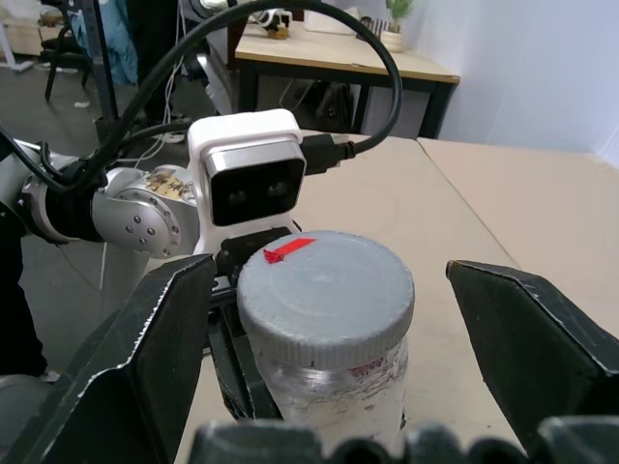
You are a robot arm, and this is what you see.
distance from camera to the lid seen at column 327, row 295 in cm? Use a full sentence.
Answer:
As far as I can tell, the lid seen at column 327, row 295 is 10 centimeters from the camera.
distance from camera to pixel column 114, row 145 in cm? Use a full sentence.
Answer:
As far as I can tell, pixel column 114, row 145 is 19 centimeters from the camera.
distance from camera to pixel column 601, row 143 in cm? Use a full sentence.
Answer:
As far as I can tell, pixel column 601, row 143 is 73 centimeters from the camera.
